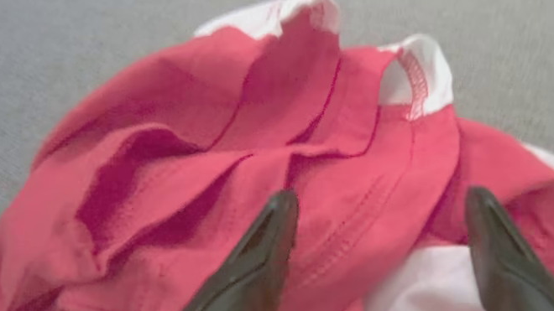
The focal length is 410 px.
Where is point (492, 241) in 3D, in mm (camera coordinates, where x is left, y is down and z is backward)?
(-44, 18, -78)

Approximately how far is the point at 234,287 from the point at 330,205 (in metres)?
0.041

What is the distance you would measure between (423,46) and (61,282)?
0.436ft

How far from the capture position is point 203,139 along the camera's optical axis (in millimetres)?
147

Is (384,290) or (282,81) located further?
(282,81)

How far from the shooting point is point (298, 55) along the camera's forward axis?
0.144 meters

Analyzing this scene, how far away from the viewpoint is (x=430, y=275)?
0.097m

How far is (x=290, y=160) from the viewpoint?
129 mm

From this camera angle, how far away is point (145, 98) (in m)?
0.154

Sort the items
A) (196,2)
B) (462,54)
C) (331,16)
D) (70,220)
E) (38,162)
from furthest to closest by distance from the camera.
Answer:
(196,2) → (462,54) → (38,162) → (331,16) → (70,220)

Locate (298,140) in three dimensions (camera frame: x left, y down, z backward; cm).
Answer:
(-0.8, -0.5, -14.5)

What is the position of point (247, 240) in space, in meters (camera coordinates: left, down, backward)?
(0.006, 0.018, -0.093)

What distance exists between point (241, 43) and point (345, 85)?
0.038 m

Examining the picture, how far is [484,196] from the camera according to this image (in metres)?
0.089

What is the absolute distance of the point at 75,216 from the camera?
0.127m

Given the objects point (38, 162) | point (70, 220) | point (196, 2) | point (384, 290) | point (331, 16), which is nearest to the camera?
point (384, 290)

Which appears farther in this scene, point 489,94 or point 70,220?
point 489,94

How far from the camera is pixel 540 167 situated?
3.99 inches

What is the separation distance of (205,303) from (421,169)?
2.91 inches

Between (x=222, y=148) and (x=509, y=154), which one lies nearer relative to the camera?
(x=509, y=154)

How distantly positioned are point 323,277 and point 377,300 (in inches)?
0.61

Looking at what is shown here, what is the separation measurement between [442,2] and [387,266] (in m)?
0.192

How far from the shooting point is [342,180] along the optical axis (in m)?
0.121
